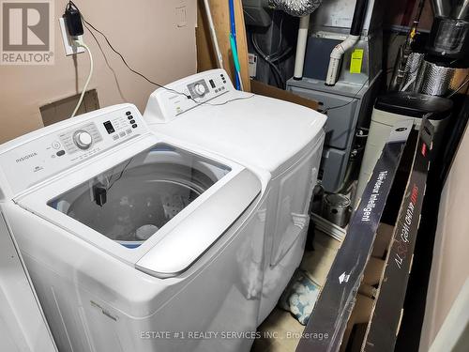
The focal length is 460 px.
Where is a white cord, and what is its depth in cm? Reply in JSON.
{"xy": [89, 75], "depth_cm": 201.4}
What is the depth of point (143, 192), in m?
1.824
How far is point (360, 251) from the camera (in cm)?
139.8
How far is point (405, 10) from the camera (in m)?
3.223
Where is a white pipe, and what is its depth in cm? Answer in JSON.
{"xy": [301, 47], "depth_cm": 289.4}
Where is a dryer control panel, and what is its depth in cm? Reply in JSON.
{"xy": [187, 95], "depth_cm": 213.6}
